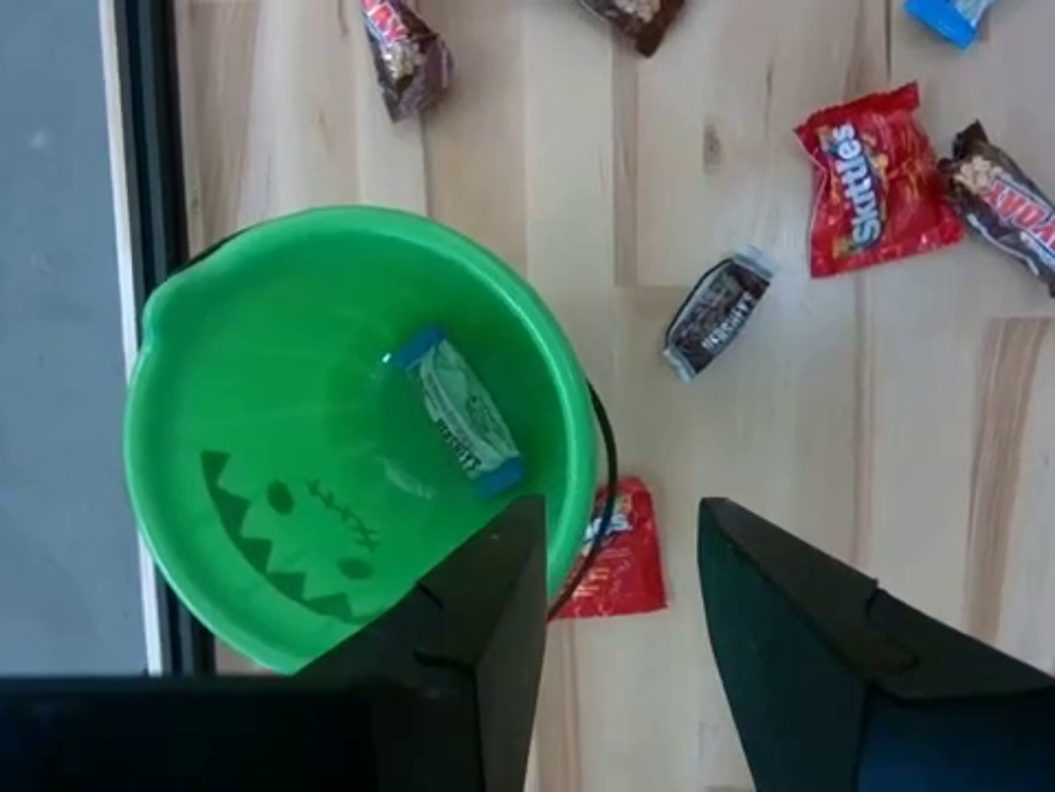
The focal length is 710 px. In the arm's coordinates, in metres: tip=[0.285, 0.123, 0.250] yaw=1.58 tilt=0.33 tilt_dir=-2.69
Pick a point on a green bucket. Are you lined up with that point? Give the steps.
Green bucket: pixel (212, 377)
Spot straight below the gripper: (656, 413)
Offset right in the picture ≈ -0.168 m
Offset up in the picture ≈ 0.022 m
Picture right, in the arm's axes = (cos(yaw), sin(yaw)) = (cos(1.58), sin(1.58)) = (-0.009, 1.000)
Picture up, in the arm's axes = (-sin(yaw), cos(yaw)) = (-1.000, -0.009)
Move = offset right * picture right + offset up * picture up = -0.168 * (-0.009, 1.000) + 0.022 * (-1.000, -0.009) = (-0.020, -0.168) m
Target = tip + move = (0.285, 0.123) + (-0.020, -0.168) = (0.265, -0.045) m
Distance to move = sqrt((-0.020)^2 + (-0.168)^2) = 0.169 m
Lined up (within 0.02 m)? 0.169 >= 0.02, so no
